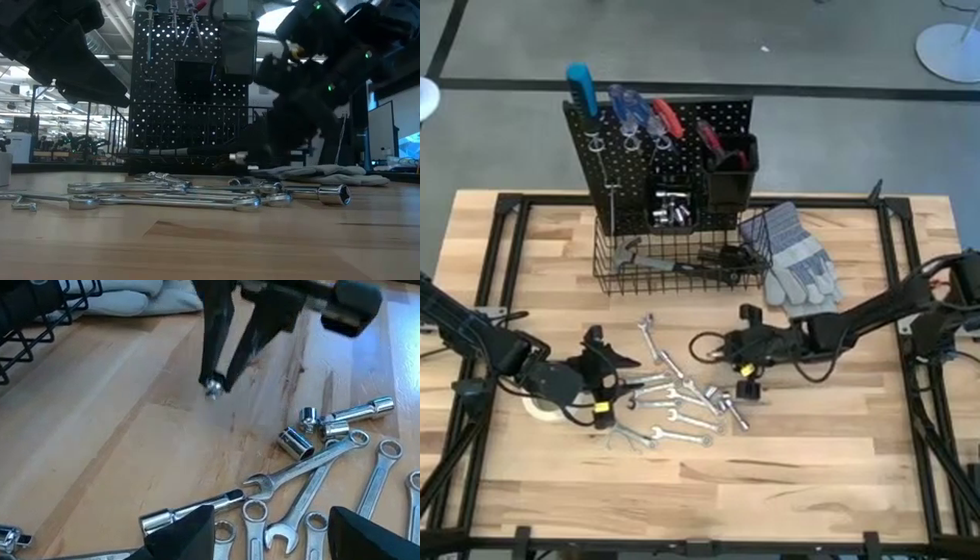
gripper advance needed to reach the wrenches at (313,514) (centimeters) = 11.0
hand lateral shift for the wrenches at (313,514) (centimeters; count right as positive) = 4.5
